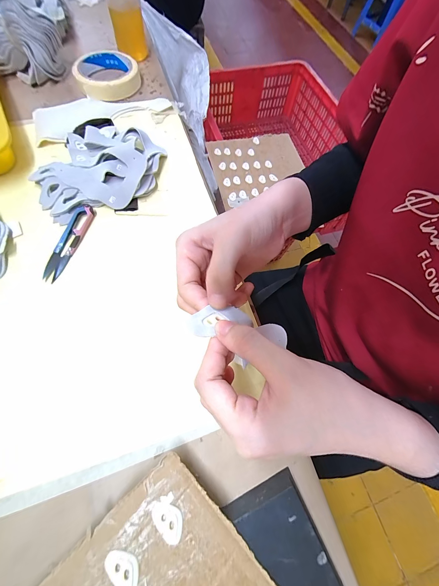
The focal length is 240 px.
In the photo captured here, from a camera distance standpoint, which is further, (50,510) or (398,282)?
(398,282)

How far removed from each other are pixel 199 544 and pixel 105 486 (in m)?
0.085

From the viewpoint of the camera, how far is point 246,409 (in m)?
0.140

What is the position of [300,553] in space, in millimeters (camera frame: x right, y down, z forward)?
(57, 182, 171)

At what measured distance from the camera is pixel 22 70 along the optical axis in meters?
0.392

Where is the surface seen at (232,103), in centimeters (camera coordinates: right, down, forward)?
(4.7, -69.7, 89.7)

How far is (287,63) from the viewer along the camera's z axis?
828mm

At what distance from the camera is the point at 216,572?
16.2cm

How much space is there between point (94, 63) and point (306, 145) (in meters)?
0.762

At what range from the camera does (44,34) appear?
356mm

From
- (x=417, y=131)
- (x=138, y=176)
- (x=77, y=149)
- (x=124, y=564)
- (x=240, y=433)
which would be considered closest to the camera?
(x=240, y=433)

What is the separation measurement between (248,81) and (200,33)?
0.483 m

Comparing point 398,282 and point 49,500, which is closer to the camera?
point 49,500

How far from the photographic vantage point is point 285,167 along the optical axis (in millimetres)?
626

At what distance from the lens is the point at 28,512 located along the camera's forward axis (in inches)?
7.46

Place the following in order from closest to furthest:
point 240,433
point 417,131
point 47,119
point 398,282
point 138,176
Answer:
point 240,433
point 417,131
point 398,282
point 138,176
point 47,119

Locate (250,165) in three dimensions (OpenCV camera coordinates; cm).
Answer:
(8.1, -33.2, 63.6)

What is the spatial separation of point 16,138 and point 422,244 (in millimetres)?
503

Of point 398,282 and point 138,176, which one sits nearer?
point 398,282

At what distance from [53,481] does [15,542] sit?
0.041 meters

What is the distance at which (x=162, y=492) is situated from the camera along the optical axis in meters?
0.179

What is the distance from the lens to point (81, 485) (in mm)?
197

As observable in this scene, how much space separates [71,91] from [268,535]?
0.613 metres
